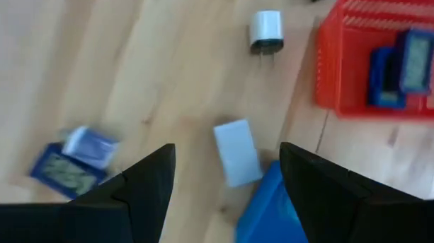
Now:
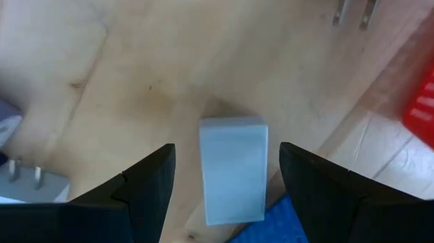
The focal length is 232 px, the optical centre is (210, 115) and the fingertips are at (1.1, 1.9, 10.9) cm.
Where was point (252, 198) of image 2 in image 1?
[251, 165]
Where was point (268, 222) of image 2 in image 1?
[268, 186]
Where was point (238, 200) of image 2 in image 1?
[244, 167]
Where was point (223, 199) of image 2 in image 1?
[235, 168]
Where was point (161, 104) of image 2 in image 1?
[190, 123]
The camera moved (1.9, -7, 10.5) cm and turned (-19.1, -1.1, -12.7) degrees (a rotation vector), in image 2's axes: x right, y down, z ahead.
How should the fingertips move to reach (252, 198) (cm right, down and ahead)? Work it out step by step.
Same point in image 1: (251, 165)
Lens distortion: small
Without the rotation = (251, 165) rotated by (19.1, 1.1, 12.7) degrees = (251, 96)
Disparity in y = 96 − 198 = -102 px
Pixels from centre = 96 − 115 = -19 px
Depth = (focal length × move down − pixels from centre × move ahead) ÷ disparity = (232 × (-7) − (-19) × 10.5) ÷ (-102) = (-1624 − (-199.5)) ÷ (-102) = -1424.5 ÷ (-102) = 14.0 cm
Right of the camera = (x − centre x) × depth ÷ focal length = (252 − 210) × 14.0 ÷ 232 = 2.5 cm
Down from the camera = (y − centre y) × depth ÷ focal length = (198 − 115) × 14.0 ÷ 232 = 5.0 cm
From the fingertips = (right, down, depth) − fingertips = (2.5, 5.0, 14.0) − (1.1, 1.9, 10.9) = (1.4, 3.1, 3.1) cm
Would closing now pinch that exact spot? no
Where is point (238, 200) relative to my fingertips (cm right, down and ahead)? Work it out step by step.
Same point in image 1: (244, 167)
Lens distortion: small
Without the rotation = (244, 167) rotated by (19.1, 1.1, 12.7) degrees = (244, 96)
Disparity in y = 96 − 200 = -104 px
Pixels from centre = 96 − 115 = -19 px
Depth = (focal length × move down − pixels from centre × move ahead) ÷ disparity = (232 × (-7) − (-19) × 10.5) ÷ (-104) = (-1624 − (-199.5)) ÷ (-104) = -1424.5 ÷ (-104) = 13.7 cm
Right of the camera = (x − centre x) × depth ÷ focal length = (238 − 210) × 13.7 ÷ 232 = 1.7 cm
Down from the camera = (y − centre y) × depth ÷ focal length = (200 − 115) × 13.7 ÷ 232 = 5.0 cm
From the fingertips = (right, down, depth) − fingertips = (1.7, 5.0, 13.7) − (1.1, 1.9, 10.9) = (0.6, 3.1, 2.8) cm
Would closing now pinch that exact spot? no
